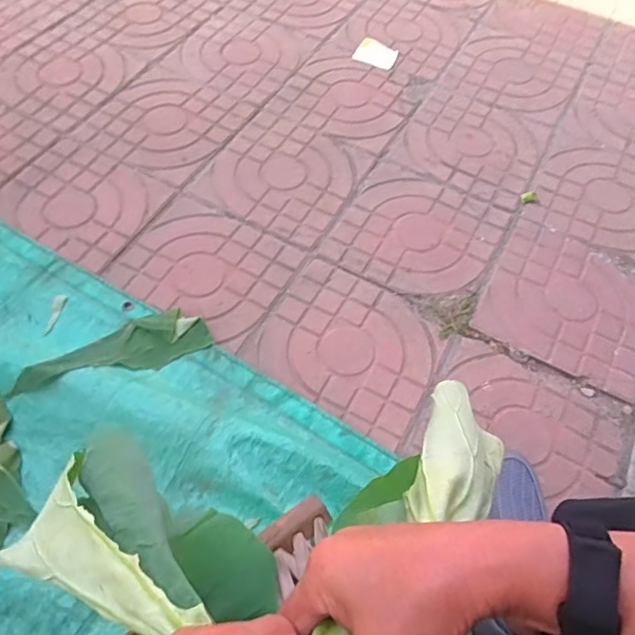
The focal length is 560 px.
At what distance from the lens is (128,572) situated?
36.9 cm

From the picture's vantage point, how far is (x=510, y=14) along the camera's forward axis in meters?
1.486

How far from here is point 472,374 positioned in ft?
3.018

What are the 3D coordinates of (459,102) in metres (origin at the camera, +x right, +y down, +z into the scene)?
(0.330, -0.500, 1.297)

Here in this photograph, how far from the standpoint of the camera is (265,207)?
3.602ft

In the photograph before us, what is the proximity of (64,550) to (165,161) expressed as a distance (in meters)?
0.888

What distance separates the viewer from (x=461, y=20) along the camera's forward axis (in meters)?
1.457

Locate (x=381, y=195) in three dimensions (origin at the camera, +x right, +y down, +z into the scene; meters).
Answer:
(0.130, -0.247, 1.131)

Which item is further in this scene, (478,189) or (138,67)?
(138,67)

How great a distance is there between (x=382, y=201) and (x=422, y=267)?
174 mm

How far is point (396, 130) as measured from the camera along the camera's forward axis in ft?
4.048

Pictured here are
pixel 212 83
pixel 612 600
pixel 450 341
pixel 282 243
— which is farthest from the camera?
pixel 212 83

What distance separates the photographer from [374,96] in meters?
1.282

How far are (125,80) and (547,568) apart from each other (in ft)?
4.288

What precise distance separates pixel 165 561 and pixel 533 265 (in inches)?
34.77

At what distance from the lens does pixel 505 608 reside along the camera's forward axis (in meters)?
0.282

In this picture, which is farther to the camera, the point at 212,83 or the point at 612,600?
the point at 212,83

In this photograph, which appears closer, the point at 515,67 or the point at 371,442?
the point at 371,442

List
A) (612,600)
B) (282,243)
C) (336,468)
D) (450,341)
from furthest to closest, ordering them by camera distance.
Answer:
(282,243) → (450,341) → (336,468) → (612,600)

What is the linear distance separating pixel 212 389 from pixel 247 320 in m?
0.141

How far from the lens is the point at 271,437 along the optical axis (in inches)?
32.22

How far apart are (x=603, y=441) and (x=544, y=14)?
3.910ft

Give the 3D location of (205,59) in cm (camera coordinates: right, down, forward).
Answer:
(-26.7, -61.4, 132.9)
